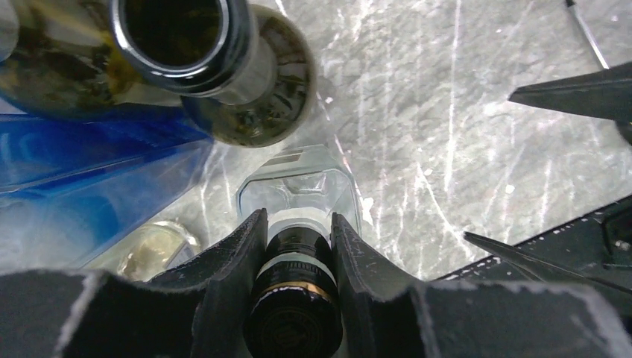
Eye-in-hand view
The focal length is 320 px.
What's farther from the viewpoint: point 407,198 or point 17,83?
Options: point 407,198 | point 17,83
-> point 407,198
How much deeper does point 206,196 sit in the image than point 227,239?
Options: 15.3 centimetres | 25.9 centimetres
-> 25.9 centimetres
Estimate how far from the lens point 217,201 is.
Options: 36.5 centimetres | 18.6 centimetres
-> 36.5 centimetres
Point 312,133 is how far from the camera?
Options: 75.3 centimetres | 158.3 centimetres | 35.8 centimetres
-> 35.8 centimetres
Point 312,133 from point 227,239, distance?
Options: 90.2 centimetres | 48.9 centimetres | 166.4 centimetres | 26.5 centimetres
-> 26.5 centimetres
